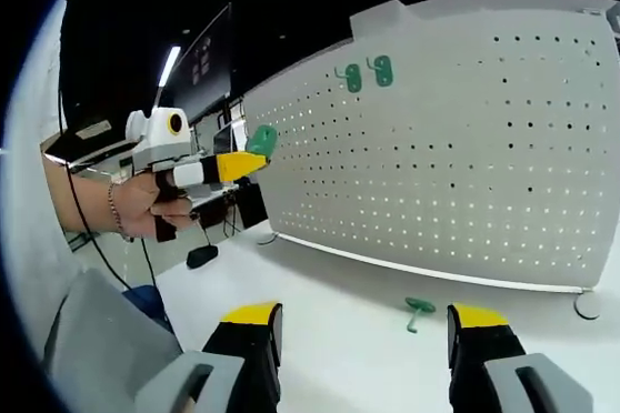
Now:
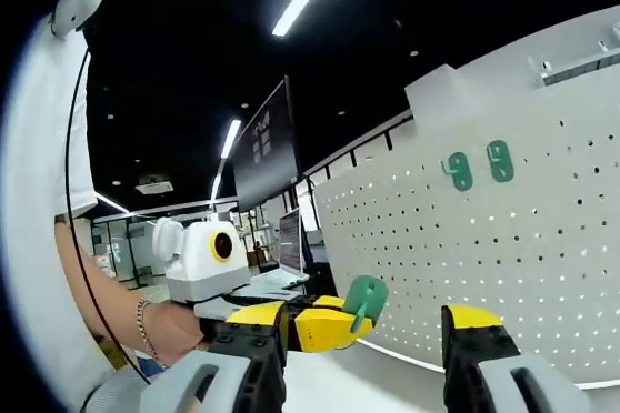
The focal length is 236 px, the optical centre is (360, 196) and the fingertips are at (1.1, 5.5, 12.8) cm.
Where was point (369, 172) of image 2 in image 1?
[287, 80]
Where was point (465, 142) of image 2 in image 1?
[359, 56]
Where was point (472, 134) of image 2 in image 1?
[365, 50]
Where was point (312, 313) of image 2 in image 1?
[229, 154]
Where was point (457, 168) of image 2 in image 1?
[350, 74]
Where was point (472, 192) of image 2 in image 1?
[361, 94]
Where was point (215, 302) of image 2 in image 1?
[165, 166]
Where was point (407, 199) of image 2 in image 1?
[314, 100]
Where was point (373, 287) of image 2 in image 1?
[267, 134]
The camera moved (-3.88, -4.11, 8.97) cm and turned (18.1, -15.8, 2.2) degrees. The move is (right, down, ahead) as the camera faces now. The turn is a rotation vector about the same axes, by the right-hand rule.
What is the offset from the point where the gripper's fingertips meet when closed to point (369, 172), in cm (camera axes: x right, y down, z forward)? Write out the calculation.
Match in image 1: (287, 80)
Lens distortion: too large to triangulate
Estimated depth ≈ 37.6 cm
Right of the camera = (x − centre x) × depth ÷ focal length = (369 − 360) × 37.6 ÷ 236 = 1.4 cm
Down from the camera = (y − centre y) × depth ÷ focal length = (172 − 196) × 37.6 ÷ 236 = -3.8 cm
Offset = (right, down, depth) − fingertips = (1.4, -3.8, 37.6) − (1.1, 5.5, 12.8) = (0.3, -9.3, 24.8) cm
If I closed now, would that point be between the fingertips? no
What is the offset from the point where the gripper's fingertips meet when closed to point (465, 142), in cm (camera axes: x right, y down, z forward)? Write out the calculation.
Match in image 1: (359, 56)
Lens distortion: too large to triangulate
Estimated depth ≈ 24.6 cm
Right of the camera ≈ 11.9 cm
Down from the camera ≈ -6.1 cm
Offset = (right, down, depth) − fingertips = (11.9, -6.1, 24.6) − (1.1, 5.5, 12.8) = (10.8, -11.6, 11.8) cm
If I closed now, would that point be between the fingertips? no
